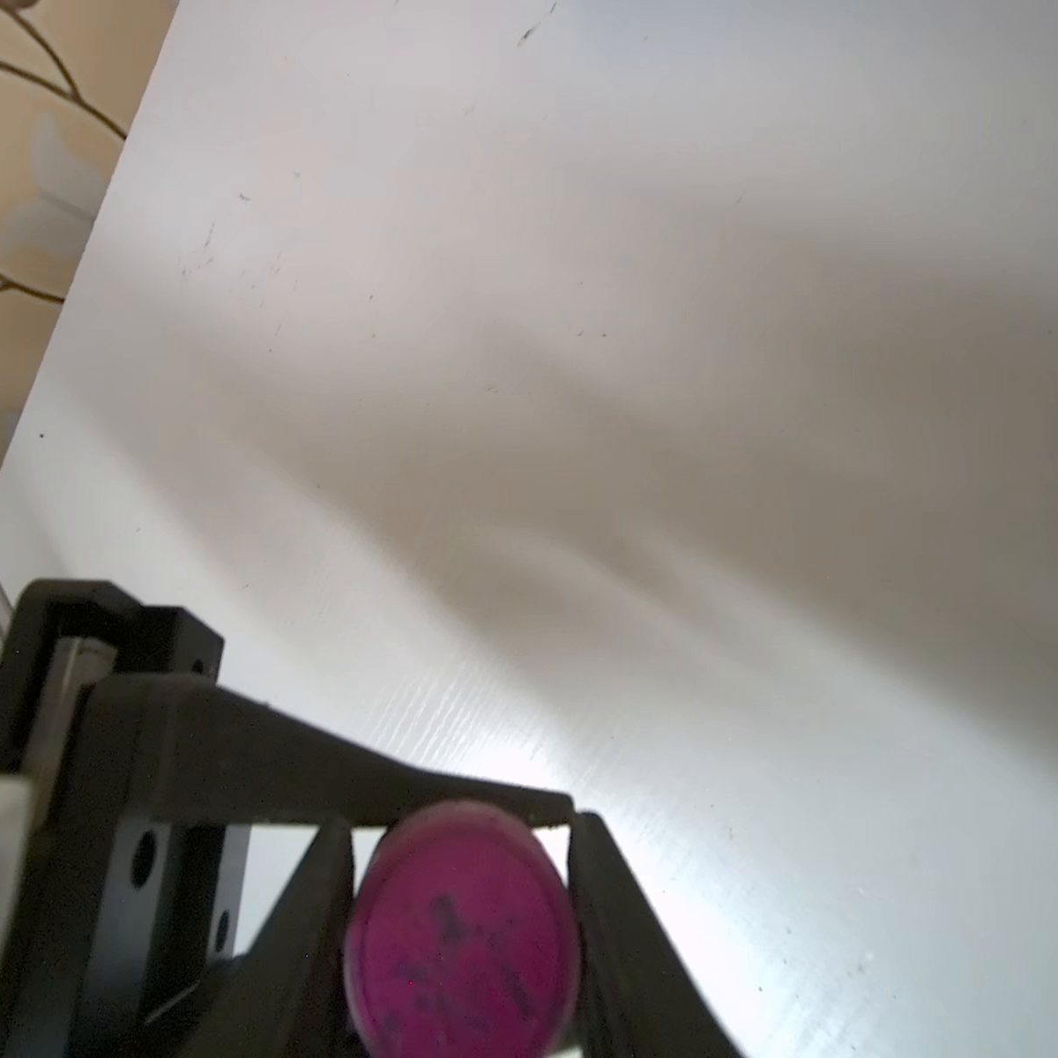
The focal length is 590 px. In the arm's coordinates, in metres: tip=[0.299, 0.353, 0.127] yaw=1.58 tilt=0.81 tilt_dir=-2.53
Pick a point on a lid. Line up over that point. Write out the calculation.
Lid: at (464, 924)
Going straight down, the gripper lands at: (634, 748)
Error right in the image ≈ 0.014 m (measured in the arm's xy plane; from this camera angle, the point appears left of the landing spot)
Error up in the image ≈ 0.001 m
Image right, in the arm's axes = (cos(yaw), sin(yaw)) = (cos(1.58), sin(1.58)) = (-0.009, 1.000)
Image up, in the arm's axes = (-sin(yaw), cos(yaw)) = (-1.000, -0.009)
Move = error right * image right + error up * image up = 0.014 * (-0.009, 1.000) + 0.001 * (-1.000, -0.009) = (-0.001, 0.014) m
Target = tip + move = (0.299, 0.353) + (-0.001, 0.014) = (0.298, 0.367) m
Distance to move = sqrt((-0.001)^2 + 0.014^2) = 0.014 m
Lined up before moving (within 0.02 m)? 0.014 < 0.02, so yes
